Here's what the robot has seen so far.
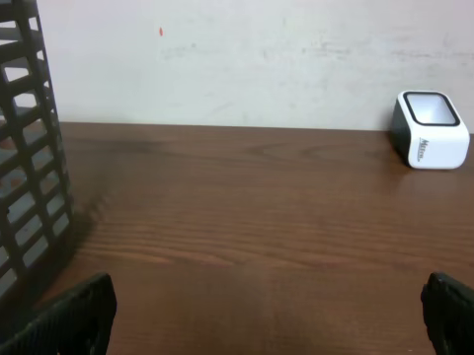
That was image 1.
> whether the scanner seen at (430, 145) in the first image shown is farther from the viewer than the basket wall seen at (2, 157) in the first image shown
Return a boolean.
true
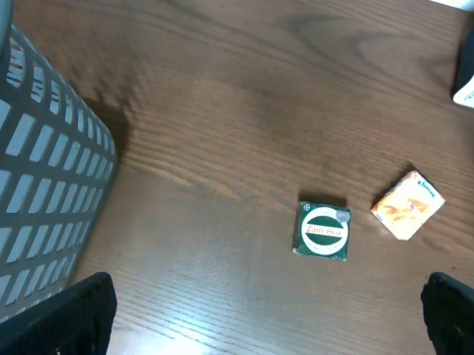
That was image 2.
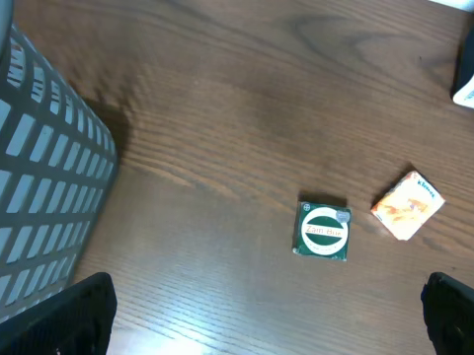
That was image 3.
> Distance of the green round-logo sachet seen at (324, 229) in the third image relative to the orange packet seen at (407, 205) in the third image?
10.8 centimeters
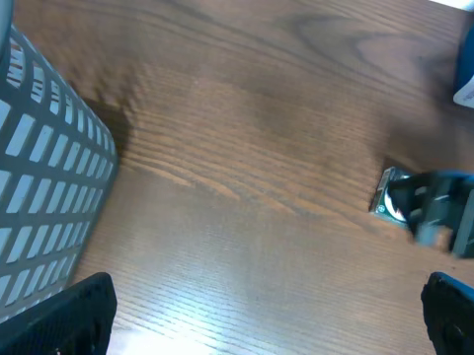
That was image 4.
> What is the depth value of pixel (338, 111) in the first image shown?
58.7 centimeters
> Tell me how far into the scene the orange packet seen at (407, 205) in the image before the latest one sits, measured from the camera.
37.5 centimeters
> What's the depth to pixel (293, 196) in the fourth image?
40.9 centimeters
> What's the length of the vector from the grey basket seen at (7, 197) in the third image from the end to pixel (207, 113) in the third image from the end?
26.1 centimeters
